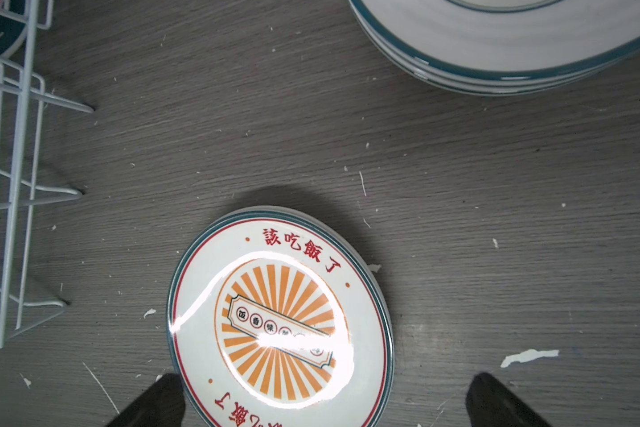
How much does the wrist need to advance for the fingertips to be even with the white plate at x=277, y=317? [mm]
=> Around 102 millimeters forward.
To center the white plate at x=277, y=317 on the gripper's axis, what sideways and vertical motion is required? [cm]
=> Move the gripper 4 centimeters to the left and 7 centimeters down.
